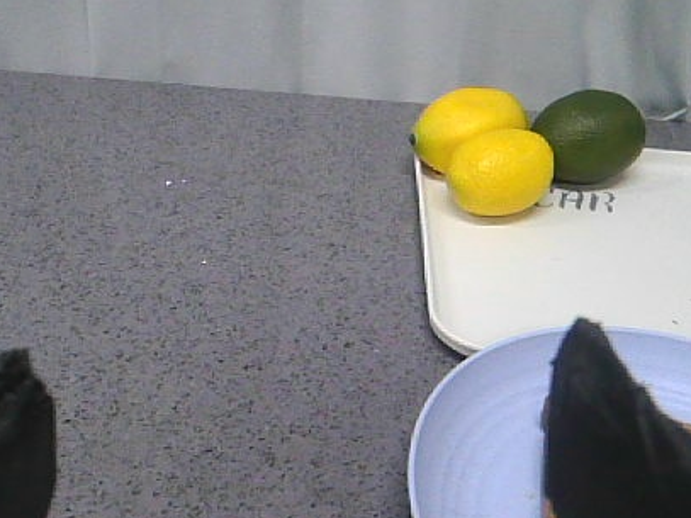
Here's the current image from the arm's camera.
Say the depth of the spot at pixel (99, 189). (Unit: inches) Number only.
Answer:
22.5
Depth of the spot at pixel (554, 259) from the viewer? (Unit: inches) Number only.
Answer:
21.1
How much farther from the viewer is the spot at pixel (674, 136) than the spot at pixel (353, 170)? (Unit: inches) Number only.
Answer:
4.0
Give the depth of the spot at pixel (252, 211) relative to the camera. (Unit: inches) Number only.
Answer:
22.0
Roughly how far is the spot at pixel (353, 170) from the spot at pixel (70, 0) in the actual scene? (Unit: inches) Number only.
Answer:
11.5
